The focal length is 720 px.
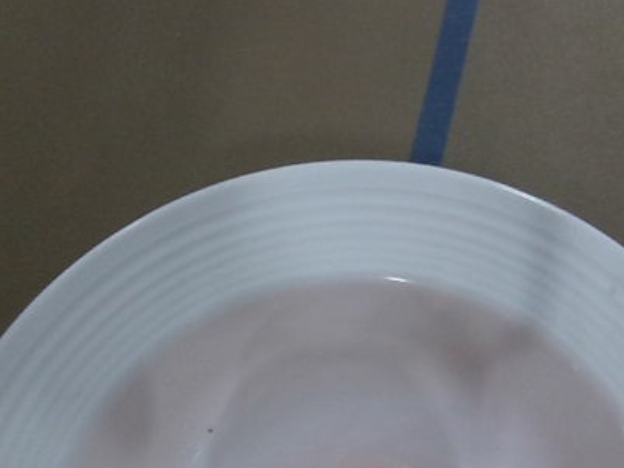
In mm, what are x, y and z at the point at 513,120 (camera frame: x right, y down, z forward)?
(63, -36, 227)

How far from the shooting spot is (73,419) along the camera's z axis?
0.590 ft

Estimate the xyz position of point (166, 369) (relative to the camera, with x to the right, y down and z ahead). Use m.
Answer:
(-0.037, 0.035, 0.186)

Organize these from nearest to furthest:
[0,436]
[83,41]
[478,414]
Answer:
1. [0,436]
2. [478,414]
3. [83,41]

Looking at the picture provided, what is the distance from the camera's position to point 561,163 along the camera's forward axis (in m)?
0.225

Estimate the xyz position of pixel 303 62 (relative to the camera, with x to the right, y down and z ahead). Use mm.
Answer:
(-3, -55, 231)

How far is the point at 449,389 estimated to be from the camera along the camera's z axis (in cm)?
19.6

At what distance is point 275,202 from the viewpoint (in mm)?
185

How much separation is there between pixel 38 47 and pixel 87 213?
57mm

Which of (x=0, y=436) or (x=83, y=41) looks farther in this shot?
(x=83, y=41)

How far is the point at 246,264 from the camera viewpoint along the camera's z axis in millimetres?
186

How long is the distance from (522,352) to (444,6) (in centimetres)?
11.5

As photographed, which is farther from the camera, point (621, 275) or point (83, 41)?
point (83, 41)

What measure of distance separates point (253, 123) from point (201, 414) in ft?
0.297

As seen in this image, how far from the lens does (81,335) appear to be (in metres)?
0.180

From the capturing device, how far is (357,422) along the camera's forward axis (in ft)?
0.652

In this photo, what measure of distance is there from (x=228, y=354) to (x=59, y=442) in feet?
0.153

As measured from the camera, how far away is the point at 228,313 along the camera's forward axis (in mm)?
188

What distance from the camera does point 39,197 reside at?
222 mm

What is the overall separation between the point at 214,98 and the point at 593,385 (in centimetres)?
13.9

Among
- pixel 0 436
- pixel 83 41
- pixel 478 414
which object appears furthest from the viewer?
pixel 83 41

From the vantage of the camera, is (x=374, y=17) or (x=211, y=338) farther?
(x=374, y=17)

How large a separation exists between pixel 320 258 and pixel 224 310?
28 mm
